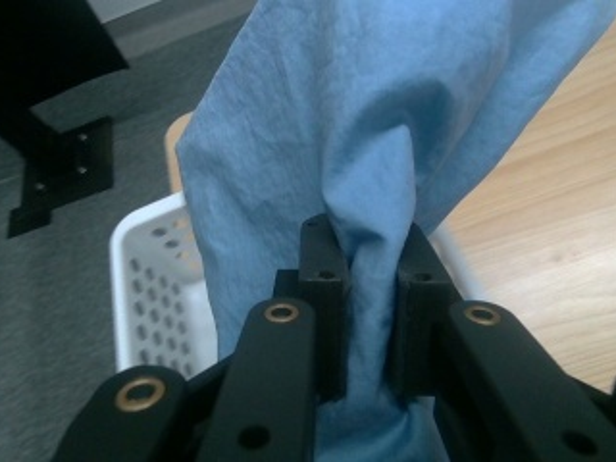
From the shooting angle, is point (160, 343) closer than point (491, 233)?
Yes

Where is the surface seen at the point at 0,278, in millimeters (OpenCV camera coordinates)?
(-895, 138, 1234)

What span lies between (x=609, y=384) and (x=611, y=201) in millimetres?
116

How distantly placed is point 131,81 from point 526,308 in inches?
62.37

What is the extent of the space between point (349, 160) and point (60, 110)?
1752 millimetres

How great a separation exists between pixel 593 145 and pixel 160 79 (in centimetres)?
146.6

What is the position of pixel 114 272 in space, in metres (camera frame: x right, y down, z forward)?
(-0.106, 0.023, 0.232)

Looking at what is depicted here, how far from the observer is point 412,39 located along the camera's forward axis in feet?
0.278

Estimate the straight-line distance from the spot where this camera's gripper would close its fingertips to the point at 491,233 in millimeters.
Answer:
192

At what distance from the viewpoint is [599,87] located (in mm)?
305

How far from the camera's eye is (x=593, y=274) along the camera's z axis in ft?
0.805

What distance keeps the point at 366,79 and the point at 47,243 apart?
55.40 inches

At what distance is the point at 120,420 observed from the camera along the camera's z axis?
5.4cm

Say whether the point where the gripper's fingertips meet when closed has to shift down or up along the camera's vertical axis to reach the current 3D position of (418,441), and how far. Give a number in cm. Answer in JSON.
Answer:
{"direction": "down", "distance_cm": 3.7}

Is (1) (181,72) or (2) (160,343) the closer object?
(2) (160,343)

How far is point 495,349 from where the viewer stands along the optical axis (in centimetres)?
6.3

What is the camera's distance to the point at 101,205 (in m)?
1.270

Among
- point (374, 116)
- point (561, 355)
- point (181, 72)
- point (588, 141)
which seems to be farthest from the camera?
point (181, 72)

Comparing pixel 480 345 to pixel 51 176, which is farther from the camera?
pixel 51 176

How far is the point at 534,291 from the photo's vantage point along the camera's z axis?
0.816ft

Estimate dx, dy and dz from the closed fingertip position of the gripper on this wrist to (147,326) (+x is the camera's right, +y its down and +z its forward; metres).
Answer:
(-0.101, 0.045, 0.120)

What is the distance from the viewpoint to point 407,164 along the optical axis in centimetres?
8.9

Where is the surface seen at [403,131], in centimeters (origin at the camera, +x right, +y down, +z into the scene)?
(2.1, -2.1, 8.9)

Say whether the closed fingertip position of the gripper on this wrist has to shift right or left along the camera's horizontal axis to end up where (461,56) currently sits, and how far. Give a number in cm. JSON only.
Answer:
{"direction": "right", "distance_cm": 1.9}

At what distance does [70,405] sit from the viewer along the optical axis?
1005mm

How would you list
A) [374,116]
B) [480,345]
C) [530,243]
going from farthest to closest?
[530,243] → [374,116] → [480,345]

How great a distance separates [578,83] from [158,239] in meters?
0.324
